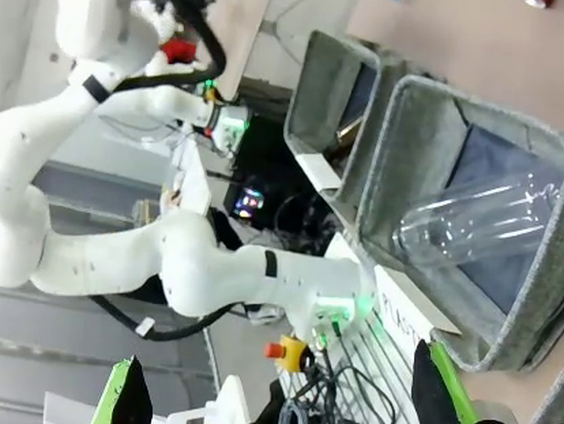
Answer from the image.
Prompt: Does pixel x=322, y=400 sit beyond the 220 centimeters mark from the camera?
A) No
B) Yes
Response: A

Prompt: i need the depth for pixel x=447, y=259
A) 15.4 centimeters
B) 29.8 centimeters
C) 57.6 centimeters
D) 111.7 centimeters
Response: C

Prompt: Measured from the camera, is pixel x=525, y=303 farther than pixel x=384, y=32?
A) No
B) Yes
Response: A

